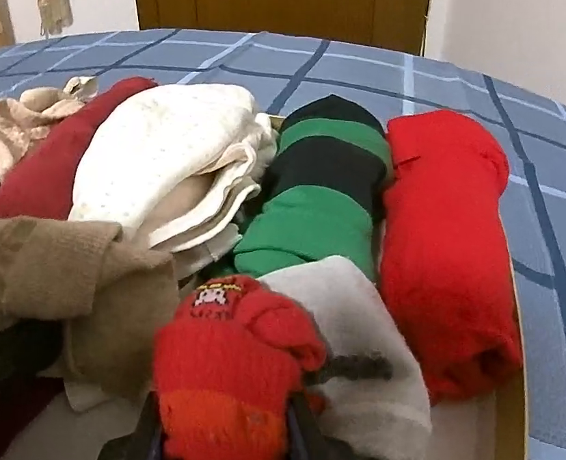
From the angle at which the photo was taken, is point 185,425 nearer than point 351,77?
Yes

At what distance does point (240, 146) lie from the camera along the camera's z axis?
159 mm

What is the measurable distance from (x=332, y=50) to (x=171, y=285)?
1.422ft

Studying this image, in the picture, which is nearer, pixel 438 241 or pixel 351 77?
pixel 438 241

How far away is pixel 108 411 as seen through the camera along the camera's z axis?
0.133 m

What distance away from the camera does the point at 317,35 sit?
4.081 feet

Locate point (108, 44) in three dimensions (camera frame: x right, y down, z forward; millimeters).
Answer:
(-227, -265, 507)

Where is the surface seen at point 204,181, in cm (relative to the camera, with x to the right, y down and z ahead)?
(-2.9, -1.8, 15.4)

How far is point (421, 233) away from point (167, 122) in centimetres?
10.6

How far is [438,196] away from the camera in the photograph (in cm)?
16.6

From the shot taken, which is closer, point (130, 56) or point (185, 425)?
point (185, 425)

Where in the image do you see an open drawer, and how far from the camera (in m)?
(515, 372), 0.128 m

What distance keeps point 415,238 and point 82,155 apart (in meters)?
0.146

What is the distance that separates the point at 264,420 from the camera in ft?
0.306

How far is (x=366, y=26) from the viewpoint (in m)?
1.229

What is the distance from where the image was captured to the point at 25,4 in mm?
1017

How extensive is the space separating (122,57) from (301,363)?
46.0 cm

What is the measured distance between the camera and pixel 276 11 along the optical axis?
1.182 metres
